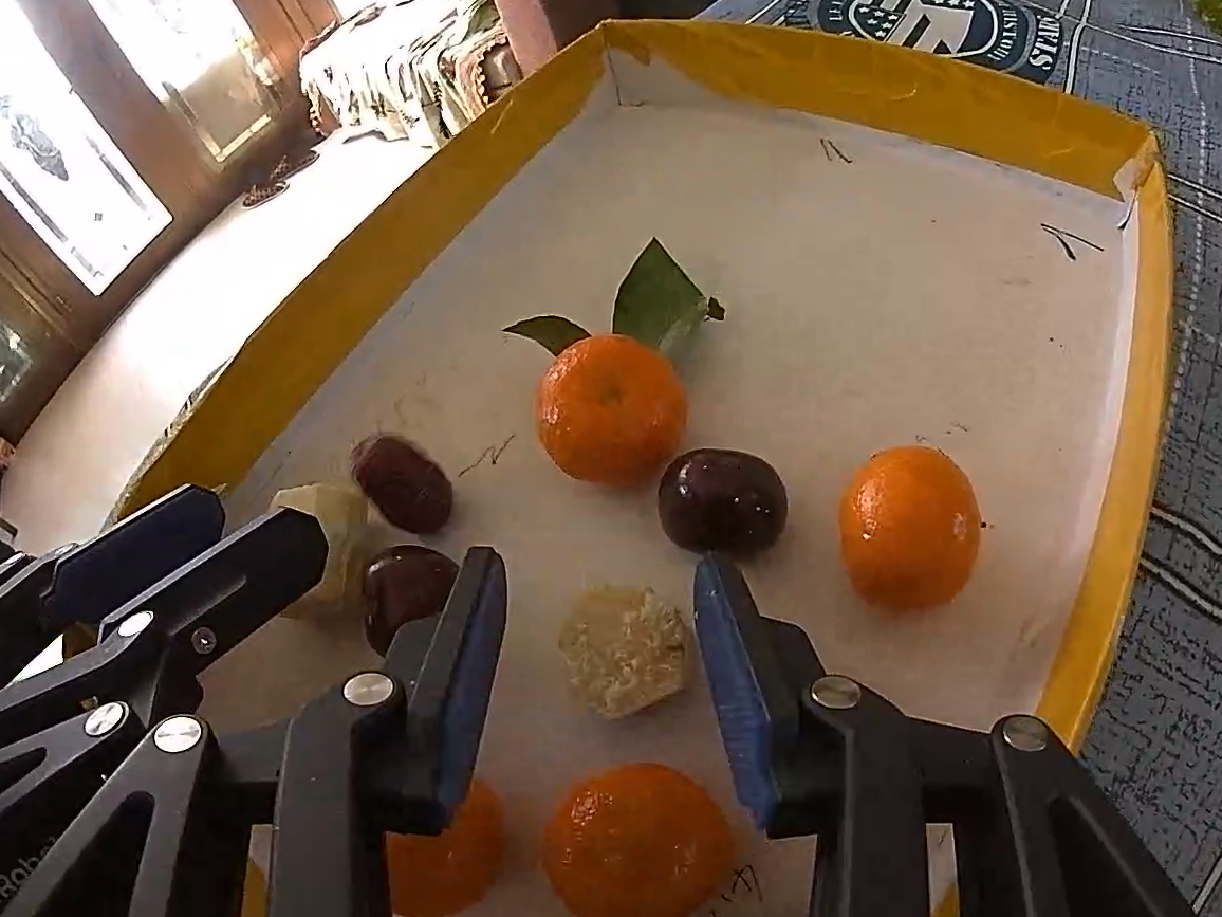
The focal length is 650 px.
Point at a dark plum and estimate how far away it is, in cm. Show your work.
Location: (719, 500)
Endpoints: (659, 494), (787, 509)
Size in pixels = sqrt((787 - 659)^2 + (509 - 494)^2) = 129 px
True size ≈ 2.9 cm
Depth = focal length * true size / size in pixels = 650 * 2.9 / 129 = 14.6 cm
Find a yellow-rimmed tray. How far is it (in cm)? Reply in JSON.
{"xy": [930, 248], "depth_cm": 18.4}
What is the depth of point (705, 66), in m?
0.24
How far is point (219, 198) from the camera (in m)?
2.51
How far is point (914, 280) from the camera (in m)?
0.18
